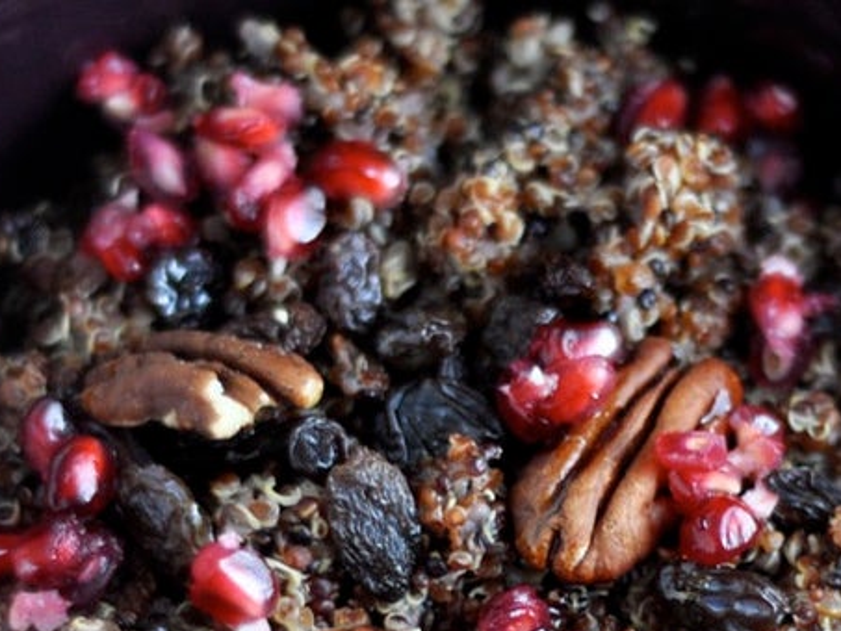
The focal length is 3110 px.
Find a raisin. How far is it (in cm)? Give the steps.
Pixel: (374, 522)
Endpoints: (355, 446), (390, 598)
Apparent size = √((390 − 355)² + (598 − 446)²) = 156 px
True size ≈ 1.4 cm
Depth = focal length × true size ÷ apparent size = 3110 × 1.4 ÷ 156 = 27.9 cm
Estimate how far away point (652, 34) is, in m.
0.32
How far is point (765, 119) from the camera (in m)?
0.31
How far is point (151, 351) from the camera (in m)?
0.29
